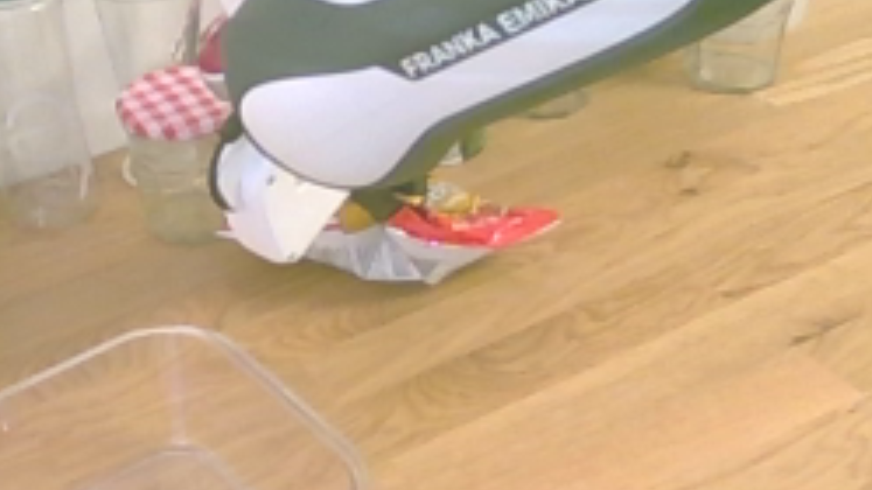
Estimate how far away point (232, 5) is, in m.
0.65
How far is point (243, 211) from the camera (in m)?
0.70
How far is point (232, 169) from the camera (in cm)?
67.7
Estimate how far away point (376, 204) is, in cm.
78.1
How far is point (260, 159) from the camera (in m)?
0.68
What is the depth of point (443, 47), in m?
0.46
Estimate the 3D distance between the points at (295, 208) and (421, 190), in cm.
13.4
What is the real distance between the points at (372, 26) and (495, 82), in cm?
4.7
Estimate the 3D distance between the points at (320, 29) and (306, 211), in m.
0.23
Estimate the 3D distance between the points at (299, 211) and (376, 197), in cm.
8.0
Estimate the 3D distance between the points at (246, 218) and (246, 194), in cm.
2.2
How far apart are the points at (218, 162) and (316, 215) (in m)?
0.08
